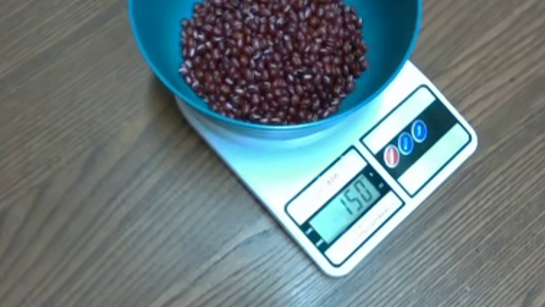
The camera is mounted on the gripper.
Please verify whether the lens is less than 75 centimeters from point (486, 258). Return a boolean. true
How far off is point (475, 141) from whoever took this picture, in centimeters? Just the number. 33.9
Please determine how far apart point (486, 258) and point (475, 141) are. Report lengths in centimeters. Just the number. 8.5
